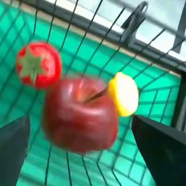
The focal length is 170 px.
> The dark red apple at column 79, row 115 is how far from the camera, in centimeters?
18.5 cm
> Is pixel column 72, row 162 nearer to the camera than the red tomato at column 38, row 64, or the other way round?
the red tomato at column 38, row 64
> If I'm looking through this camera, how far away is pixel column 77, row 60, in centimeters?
31.9 cm
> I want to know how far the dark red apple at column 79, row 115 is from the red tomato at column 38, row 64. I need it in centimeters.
10.3 cm
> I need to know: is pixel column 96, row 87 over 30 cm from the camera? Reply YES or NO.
NO
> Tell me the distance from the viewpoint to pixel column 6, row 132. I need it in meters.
0.074 m
